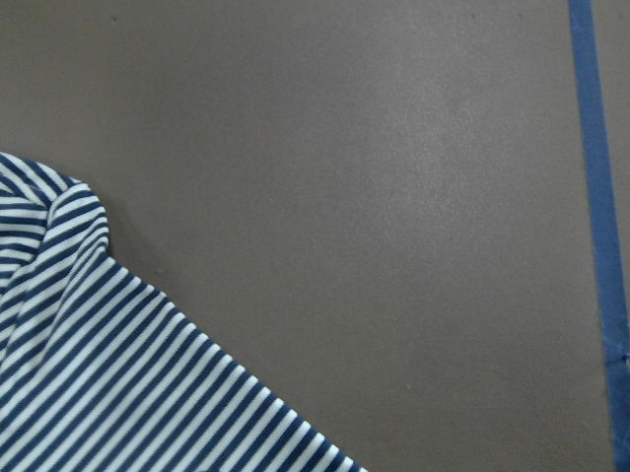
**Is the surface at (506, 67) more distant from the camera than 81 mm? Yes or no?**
Yes

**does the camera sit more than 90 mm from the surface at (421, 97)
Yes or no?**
Yes

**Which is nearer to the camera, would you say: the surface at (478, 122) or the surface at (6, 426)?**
Closer: the surface at (6, 426)

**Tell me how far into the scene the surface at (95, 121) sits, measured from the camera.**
I'd estimate 205 mm.

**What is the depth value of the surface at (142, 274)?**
186 mm.

